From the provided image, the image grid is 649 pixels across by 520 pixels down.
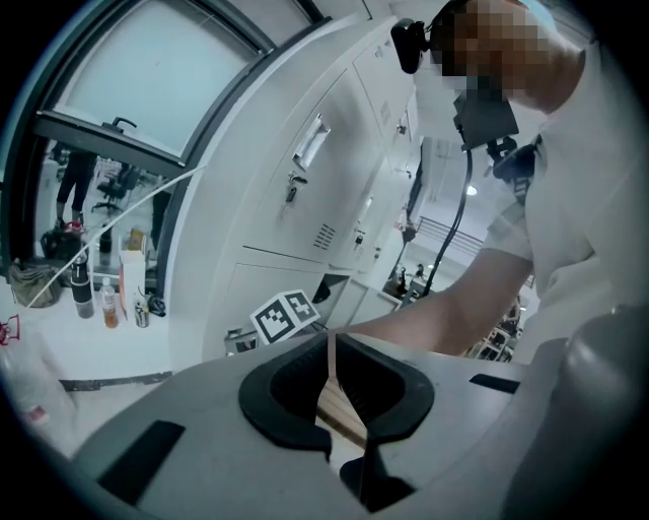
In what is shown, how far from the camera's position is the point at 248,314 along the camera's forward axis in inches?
11.67

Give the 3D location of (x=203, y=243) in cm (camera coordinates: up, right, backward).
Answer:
(2.8, -21.7, -22.5)

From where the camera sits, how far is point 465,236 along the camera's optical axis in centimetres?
459.1

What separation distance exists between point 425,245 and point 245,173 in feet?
21.218

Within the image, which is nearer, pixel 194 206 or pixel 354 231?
pixel 194 206

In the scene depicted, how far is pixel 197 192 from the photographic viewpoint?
240 millimetres

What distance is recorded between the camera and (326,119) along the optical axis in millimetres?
231

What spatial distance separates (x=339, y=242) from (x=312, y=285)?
15.7 cm

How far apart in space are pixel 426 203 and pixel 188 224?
6943 mm

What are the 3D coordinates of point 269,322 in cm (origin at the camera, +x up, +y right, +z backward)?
(-9.4, -8.7, -21.1)

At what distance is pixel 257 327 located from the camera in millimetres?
211

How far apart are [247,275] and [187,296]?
14.0 cm

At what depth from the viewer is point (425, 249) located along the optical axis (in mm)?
5348

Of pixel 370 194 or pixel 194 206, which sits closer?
pixel 194 206

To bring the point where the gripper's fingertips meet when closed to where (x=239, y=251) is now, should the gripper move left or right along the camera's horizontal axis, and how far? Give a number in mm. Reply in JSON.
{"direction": "left", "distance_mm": 149}

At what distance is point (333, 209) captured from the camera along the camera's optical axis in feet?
1.242

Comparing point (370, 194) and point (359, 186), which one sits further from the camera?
point (370, 194)

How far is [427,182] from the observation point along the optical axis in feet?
14.955

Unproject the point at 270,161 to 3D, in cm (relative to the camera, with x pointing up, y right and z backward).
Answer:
(14.8, -8.7, -20.3)

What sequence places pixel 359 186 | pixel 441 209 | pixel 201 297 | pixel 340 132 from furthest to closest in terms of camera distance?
pixel 441 209, pixel 359 186, pixel 340 132, pixel 201 297

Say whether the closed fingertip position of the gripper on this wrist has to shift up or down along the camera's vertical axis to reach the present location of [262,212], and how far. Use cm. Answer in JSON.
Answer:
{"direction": "up", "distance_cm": 12.9}

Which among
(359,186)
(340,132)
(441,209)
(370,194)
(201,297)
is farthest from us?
(441,209)

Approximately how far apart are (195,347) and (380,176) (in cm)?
73.1

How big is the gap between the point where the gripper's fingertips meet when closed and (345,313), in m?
0.647

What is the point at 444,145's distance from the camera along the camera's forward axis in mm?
3106

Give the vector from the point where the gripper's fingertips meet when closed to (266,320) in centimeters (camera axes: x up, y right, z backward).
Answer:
(-3.8, -10.0, -10.2)

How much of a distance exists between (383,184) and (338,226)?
30.6 centimetres
